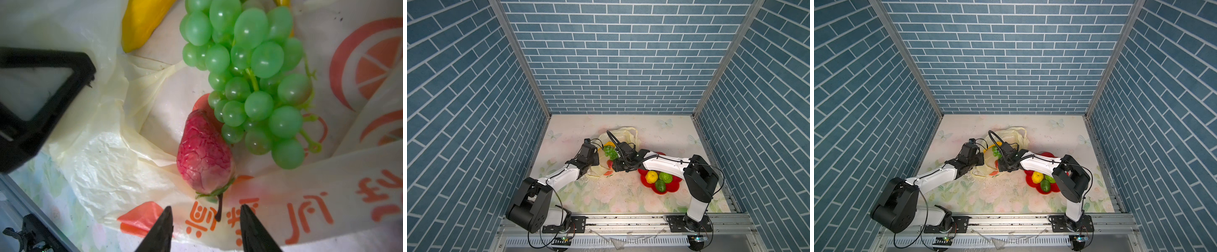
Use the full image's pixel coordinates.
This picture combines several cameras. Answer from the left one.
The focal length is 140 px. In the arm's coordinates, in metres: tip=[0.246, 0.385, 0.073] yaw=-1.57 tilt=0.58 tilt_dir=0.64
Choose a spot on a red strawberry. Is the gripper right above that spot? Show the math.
Red strawberry: at (203, 152)
Going straight down, the gripper lands at: (213, 197)
Error right in the image ≈ -0.005 m
Error up in the image ≈ 0.035 m
Image right, in the arm's axes = (cos(yaw), sin(yaw)) = (cos(-1.57), sin(-1.57)) = (0.001, -1.000)
Image up, in the arm's axes = (-sin(yaw), cos(yaw)) = (1.000, 0.001)
Move = error right × image right + error up × image up = -0.005 × (0.001, -1.000) + 0.035 × (1.000, 0.001) = (0.035, 0.005) m
New position = tip + move = (0.246, 0.385) + (0.035, 0.005) = (0.281, 0.390) m
Distance to move = √(0.035² + 0.005²) = 0.035 m
Lined up (within 0.02 m)? 0.035 ≥ 0.02, so no
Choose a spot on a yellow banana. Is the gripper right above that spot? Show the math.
Yellow banana: at (139, 23)
Going straight down, the gripper lands at: (213, 197)
Error right in the image ≈ -0.085 m
Error up in the image ≈ 0.156 m
Image right, in the arm's axes = (cos(yaw), sin(yaw)) = (cos(-1.57), sin(-1.57)) = (0.001, -1.000)
Image up, in the arm's axes = (-sin(yaw), cos(yaw)) = (1.000, 0.001)
Move = error right × image right + error up × image up = -0.085 × (0.001, -1.000) + 0.156 × (1.000, 0.001) = (0.156, 0.085) m
New position = tip + move = (0.246, 0.385) + (0.156, 0.085) = (0.402, 0.470) m
Distance to move = √(0.156² + 0.085²) = 0.178 m
Lined up (within 0.02 m)? 0.178 ≥ 0.02, so no
